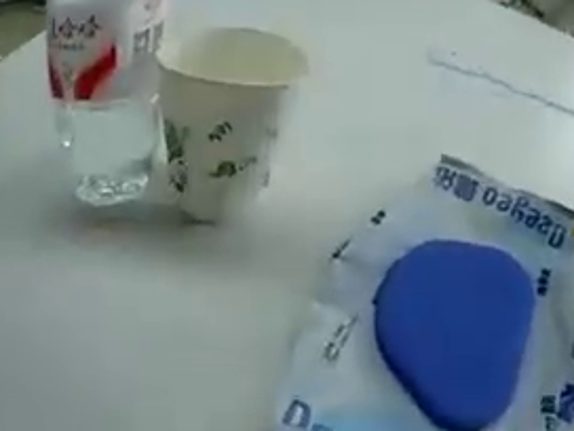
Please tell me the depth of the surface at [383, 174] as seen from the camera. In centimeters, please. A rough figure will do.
roughly 28 centimeters
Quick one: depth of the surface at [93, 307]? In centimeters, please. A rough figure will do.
roughly 19 centimeters
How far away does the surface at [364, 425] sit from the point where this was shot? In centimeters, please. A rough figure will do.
roughly 14 centimeters
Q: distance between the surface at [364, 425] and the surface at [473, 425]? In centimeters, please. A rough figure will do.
roughly 5 centimeters
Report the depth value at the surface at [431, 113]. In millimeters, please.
roughly 360 millimeters
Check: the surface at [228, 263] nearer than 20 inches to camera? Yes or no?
yes
